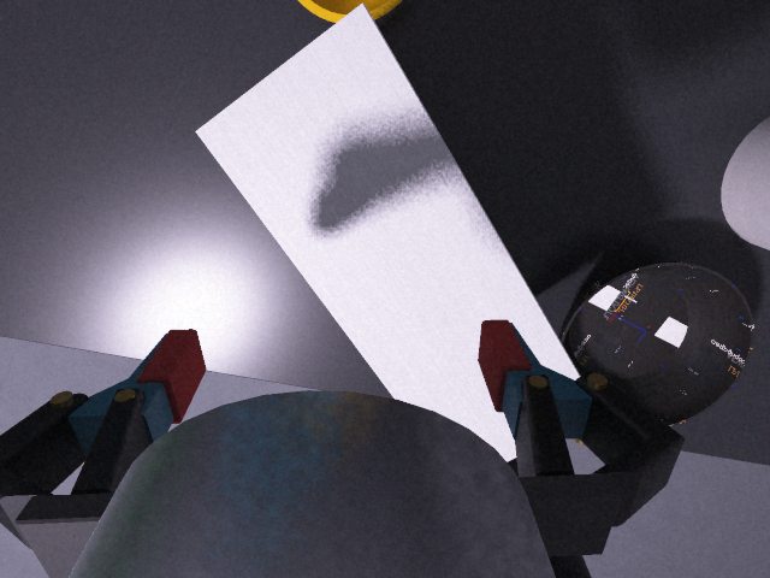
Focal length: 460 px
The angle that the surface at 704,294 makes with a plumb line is 31 degrees.
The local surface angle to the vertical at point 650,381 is 35 degrees.
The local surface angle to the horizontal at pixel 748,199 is 90 degrees.
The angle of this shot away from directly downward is 21 degrees.
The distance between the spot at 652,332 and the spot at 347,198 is 28.2 centimetres.
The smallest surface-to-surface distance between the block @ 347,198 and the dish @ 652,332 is 1.6 centimetres.
